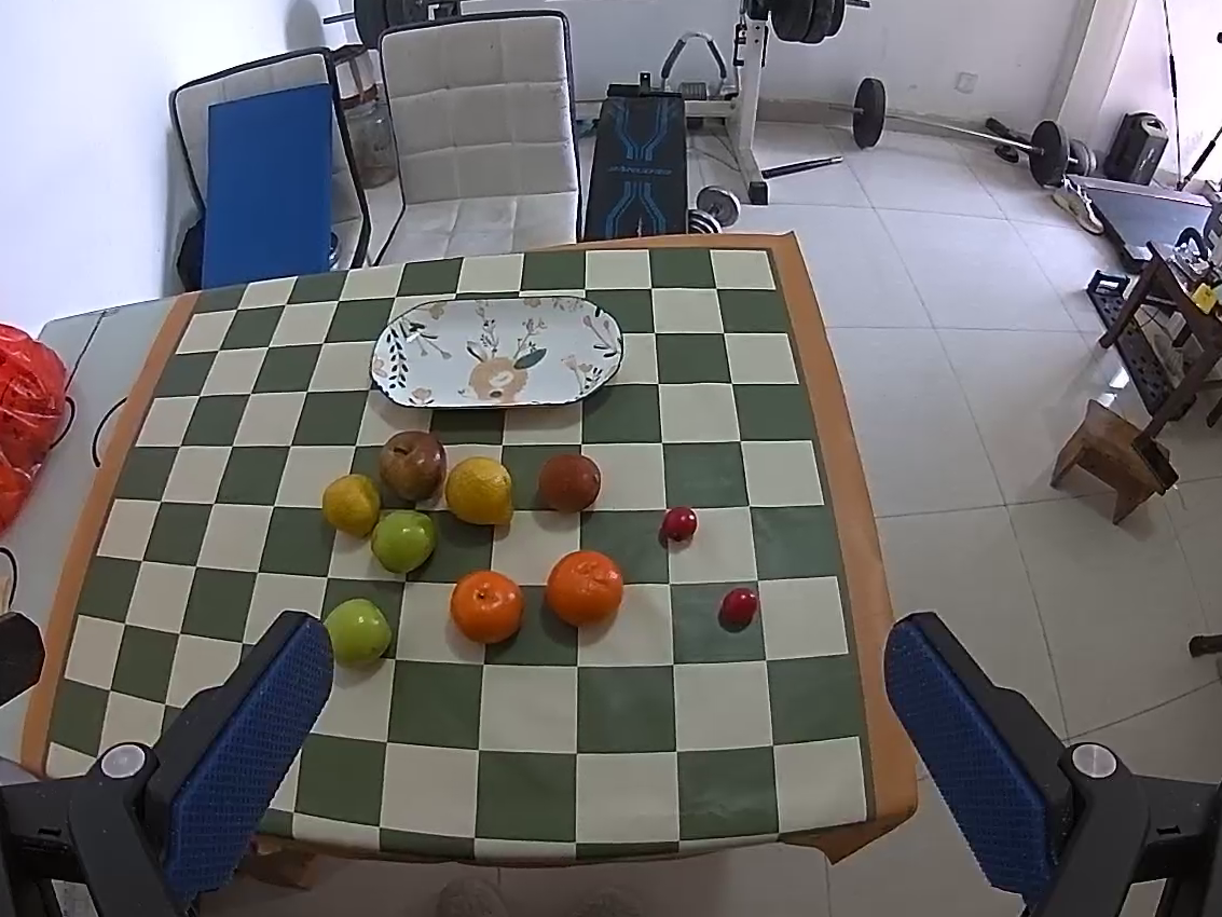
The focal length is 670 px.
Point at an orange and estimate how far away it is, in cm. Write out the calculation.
Location: (486, 606)
Edge pixels: (449, 600), (523, 614)
Size in pixels = √((523 − 449)² + (614 − 600)²) = 75 px
Actual size ≈ 6.3 cm
Depth = focal length × actual size ÷ size in pixels = 670 × 6.3 ÷ 75 = 56.3 cm
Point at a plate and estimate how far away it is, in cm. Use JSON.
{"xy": [497, 353], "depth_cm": 73.6}
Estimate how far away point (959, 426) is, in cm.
157.1
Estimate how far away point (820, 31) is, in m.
1.731
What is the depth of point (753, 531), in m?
0.609
